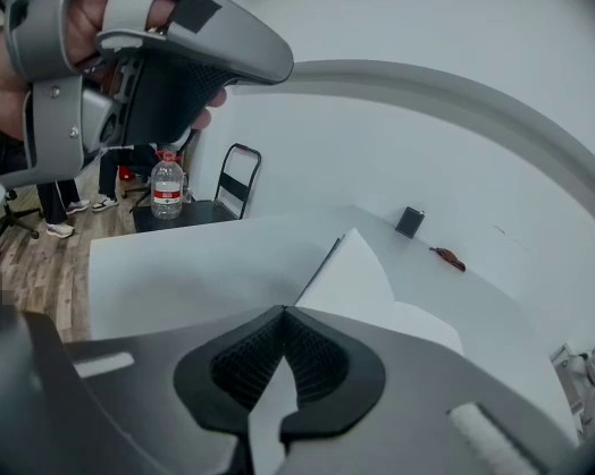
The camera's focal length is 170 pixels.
Which has more distance from the camera: the spot at (206,154) or the spot at (387,209)?
spot at (206,154)
what's the real distance the spot at (236,177) to the spot at (157,168)
(in feet) Just the number.
2
Please tell me the depth of the spot at (236,177) as seen from the camera. (in feet) Just the number.
4
Depth to the spot at (217,153), please. (in feet) Just the number.
4
Say the depth of the spot at (189,189). (in feet) Just the number.
5
